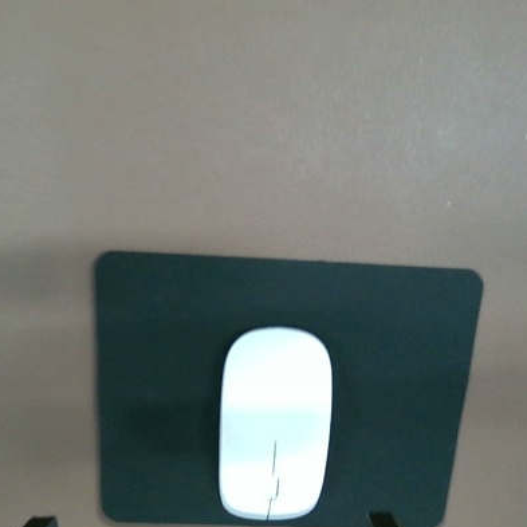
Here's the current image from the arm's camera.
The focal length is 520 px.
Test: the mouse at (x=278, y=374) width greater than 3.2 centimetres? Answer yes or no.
Yes

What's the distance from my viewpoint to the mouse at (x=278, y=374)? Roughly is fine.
About 0.28 metres

